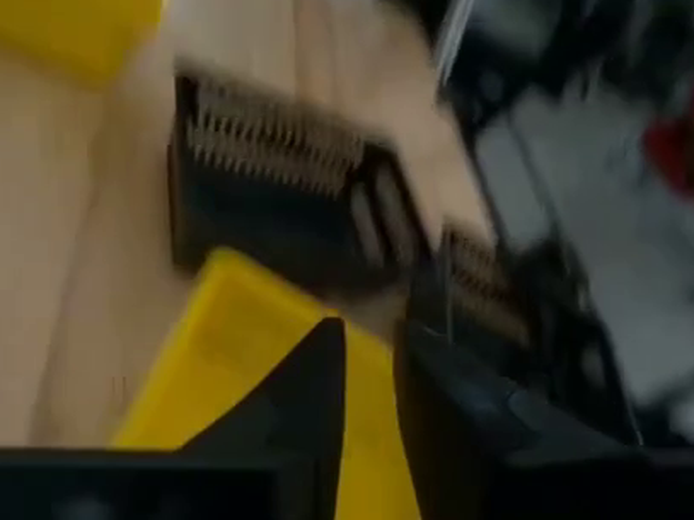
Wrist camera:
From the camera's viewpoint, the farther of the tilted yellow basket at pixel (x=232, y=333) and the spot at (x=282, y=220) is the spot at (x=282, y=220).
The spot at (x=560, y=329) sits 42.8 cm from the camera.
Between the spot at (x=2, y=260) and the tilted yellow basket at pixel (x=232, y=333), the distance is 10.5 cm.
